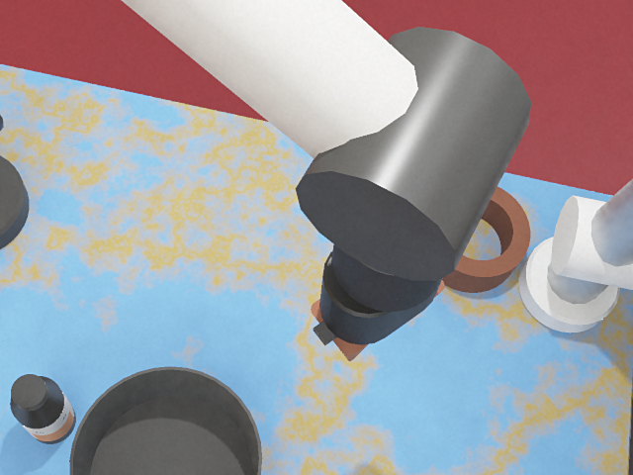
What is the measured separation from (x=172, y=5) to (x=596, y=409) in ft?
2.384

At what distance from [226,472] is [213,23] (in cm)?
59.6

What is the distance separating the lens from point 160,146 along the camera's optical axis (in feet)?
3.440

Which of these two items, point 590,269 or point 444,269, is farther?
point 590,269

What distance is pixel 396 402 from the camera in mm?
953

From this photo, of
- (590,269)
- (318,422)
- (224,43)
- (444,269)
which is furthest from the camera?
(318,422)

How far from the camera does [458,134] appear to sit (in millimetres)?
434

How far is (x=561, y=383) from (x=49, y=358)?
53.7 cm

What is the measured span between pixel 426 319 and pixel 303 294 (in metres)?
0.137

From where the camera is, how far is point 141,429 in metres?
0.915

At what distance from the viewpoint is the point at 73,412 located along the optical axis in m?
0.906

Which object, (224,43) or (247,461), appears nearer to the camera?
(224,43)

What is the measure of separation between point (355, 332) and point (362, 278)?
0.071 m

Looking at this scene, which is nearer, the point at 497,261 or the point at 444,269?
the point at 444,269

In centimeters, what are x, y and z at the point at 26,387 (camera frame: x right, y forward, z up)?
(-25.5, 80.4, -13.1)

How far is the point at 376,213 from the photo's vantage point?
1.441 ft

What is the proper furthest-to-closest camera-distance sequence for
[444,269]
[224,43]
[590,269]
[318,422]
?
1. [318,422]
2. [590,269]
3. [444,269]
4. [224,43]

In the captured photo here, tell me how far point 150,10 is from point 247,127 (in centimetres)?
65.6

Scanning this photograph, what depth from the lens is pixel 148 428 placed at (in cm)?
91.6

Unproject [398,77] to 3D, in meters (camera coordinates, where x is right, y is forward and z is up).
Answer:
(0.039, 0.434, 0.076)

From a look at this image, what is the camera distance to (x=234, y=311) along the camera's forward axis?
97.7 centimetres

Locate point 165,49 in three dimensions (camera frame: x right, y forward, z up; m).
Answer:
(-0.360, 2.191, 0.448)

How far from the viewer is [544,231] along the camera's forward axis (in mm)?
1049
